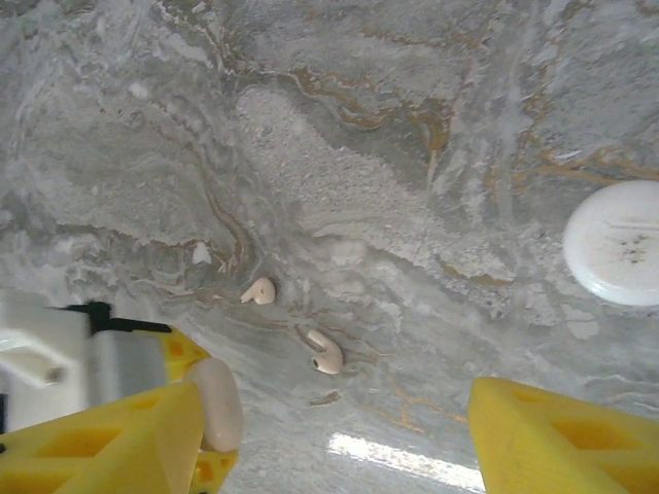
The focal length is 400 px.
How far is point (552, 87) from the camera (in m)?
0.187
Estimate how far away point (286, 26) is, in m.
0.278
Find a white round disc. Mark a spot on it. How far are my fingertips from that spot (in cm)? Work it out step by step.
Where the fingertips would meet: pixel (335, 399), depth ≈ 9.3 cm
White round disc: pixel (619, 242), depth ≈ 15.4 cm
Ahead = object depth - fingertip depth = 15.4 - 9.3 = 6.1 cm
Right of the fingertips ≈ 11.0 cm
Down from the fingertips ≈ -3.7 cm
Total distance = √(ahead² + right² + down²) = √(6.1² + 11.0² + (-3.7)²) = 13.1 cm
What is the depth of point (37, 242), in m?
0.479
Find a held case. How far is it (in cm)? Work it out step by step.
Pixel: (218, 403)
Opposite edges: (205, 360), (228, 451)
Size in pixels = √((228 - 205)² + (451 - 360)²) = 94 px
Actual size ≈ 5.1 cm
Depth = focal length × actual size / size in pixels = 400 × 5.1 / 94 = 21.7 cm
